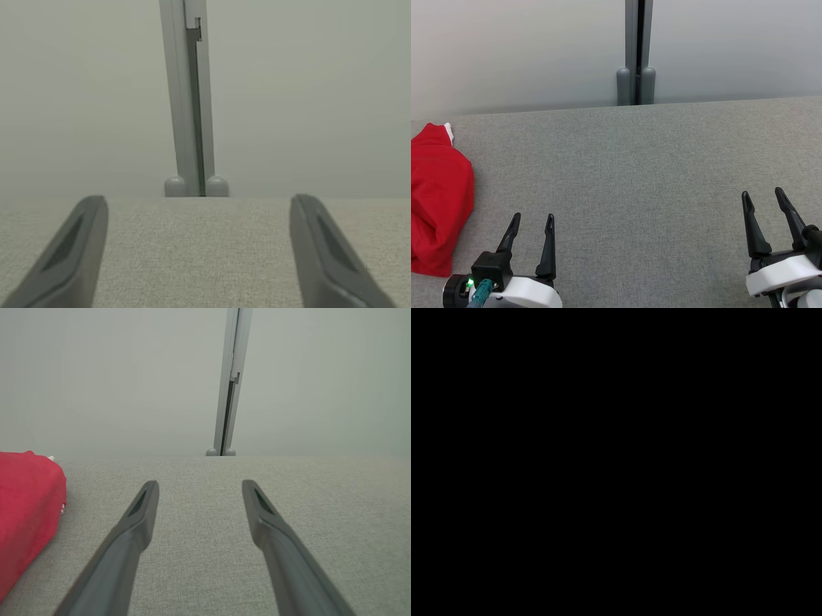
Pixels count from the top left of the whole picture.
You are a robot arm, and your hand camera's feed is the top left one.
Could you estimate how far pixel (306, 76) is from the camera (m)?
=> around 0.688 m
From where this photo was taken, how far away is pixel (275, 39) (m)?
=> around 0.676 m
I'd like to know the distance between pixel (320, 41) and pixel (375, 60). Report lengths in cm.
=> around 8.4 cm
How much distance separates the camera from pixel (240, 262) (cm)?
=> around 33.2 cm
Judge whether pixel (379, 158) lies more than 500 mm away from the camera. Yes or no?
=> yes
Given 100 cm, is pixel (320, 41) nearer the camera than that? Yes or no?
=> yes
